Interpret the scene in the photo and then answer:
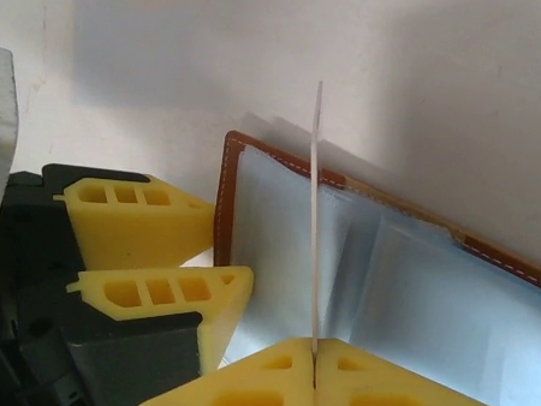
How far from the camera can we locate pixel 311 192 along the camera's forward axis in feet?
0.497

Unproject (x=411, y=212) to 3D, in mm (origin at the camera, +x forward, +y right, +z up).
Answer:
(134, 41, -3)

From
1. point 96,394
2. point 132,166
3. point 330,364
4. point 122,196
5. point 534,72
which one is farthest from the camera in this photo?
point 132,166

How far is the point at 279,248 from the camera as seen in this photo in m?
0.171

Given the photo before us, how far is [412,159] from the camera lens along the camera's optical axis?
0.433 ft

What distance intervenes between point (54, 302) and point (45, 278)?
0.039ft

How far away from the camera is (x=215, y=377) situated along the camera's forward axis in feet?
0.247

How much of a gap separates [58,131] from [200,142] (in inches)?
8.14

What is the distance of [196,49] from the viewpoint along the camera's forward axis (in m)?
0.213

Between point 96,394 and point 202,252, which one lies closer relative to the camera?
point 96,394

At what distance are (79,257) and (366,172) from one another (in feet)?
0.326

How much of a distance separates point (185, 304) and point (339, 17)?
4.08 inches

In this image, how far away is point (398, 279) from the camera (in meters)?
0.133

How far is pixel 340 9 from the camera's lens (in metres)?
0.147

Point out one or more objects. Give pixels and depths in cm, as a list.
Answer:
- tan card (315,218): 15.0 cm
- card holder (469,315): 11.7 cm

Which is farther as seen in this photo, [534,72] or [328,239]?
[328,239]

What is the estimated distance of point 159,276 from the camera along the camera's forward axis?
0.158 meters

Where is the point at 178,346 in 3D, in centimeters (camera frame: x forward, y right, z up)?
(14.8, -2.8, -4.4)
